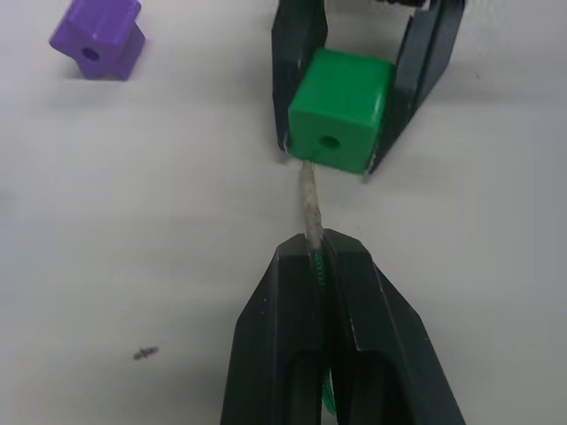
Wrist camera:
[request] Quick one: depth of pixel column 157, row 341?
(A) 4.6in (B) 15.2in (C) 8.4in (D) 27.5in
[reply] A
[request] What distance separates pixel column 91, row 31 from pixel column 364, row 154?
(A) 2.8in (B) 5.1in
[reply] B
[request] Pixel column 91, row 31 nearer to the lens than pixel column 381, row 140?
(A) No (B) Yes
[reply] A
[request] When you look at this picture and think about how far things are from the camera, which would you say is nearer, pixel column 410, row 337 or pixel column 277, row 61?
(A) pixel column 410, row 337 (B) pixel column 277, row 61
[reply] A
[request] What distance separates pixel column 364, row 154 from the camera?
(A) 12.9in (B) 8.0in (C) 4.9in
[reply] C
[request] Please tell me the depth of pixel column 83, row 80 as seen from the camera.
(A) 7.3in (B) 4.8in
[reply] A
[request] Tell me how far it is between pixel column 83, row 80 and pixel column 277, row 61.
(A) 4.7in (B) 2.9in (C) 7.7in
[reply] A
